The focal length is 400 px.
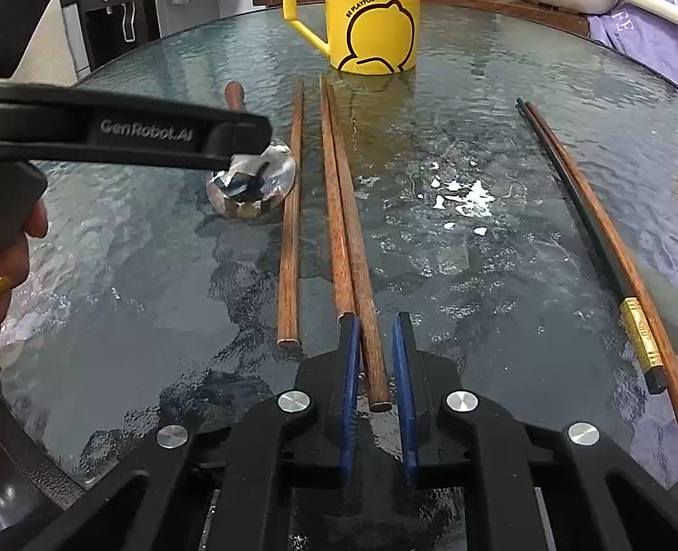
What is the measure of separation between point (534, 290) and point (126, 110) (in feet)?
0.513

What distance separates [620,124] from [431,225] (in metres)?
0.217

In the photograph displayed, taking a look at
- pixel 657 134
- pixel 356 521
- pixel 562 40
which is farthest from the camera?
pixel 562 40

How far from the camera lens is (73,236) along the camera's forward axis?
187 mm

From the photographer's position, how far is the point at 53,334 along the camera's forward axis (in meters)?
0.142

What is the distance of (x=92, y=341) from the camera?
0.461 feet

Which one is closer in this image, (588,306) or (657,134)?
(588,306)

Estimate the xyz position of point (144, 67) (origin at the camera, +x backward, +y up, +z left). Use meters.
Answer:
(-0.394, 0.242, 0.244)

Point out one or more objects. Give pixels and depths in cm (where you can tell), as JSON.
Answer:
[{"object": "yellow mug", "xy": [371, 12], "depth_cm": 26.6}, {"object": "gold band", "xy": [641, 332]}, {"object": "single brown chopstick", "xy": [290, 206], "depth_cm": 18.2}]

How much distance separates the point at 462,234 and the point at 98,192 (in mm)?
213

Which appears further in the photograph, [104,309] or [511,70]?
[511,70]

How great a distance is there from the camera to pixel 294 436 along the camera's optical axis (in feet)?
0.253

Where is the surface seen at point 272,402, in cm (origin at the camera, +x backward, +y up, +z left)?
(-8.3, -2.8, 1.5)

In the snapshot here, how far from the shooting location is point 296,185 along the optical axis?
0.193 meters

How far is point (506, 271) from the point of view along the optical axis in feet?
0.504

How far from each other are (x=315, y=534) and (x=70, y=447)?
90 millimetres

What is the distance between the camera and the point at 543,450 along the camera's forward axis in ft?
0.227

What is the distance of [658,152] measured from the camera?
0.215m
